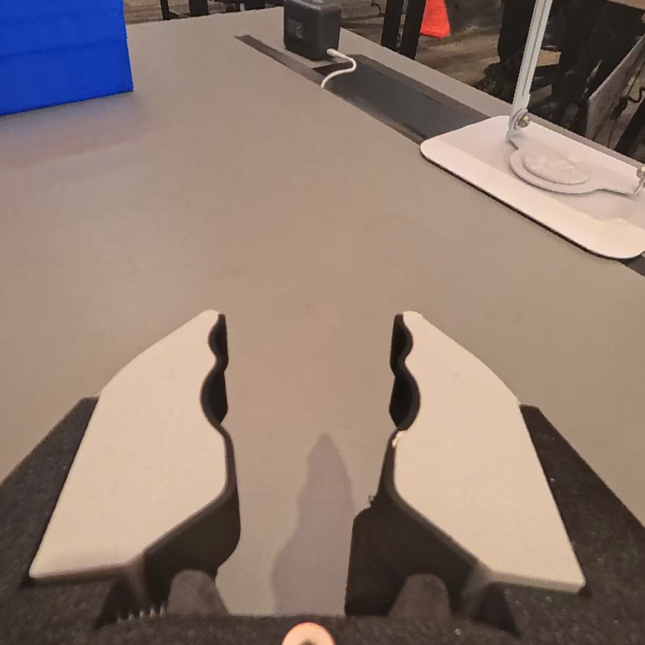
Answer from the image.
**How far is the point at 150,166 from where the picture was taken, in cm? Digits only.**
40.9

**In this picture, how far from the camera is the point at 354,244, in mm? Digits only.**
349

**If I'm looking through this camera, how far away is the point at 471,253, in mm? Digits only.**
351

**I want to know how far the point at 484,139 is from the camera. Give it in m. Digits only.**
0.483

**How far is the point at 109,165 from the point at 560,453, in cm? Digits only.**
43.3

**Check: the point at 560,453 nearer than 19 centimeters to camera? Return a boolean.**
true

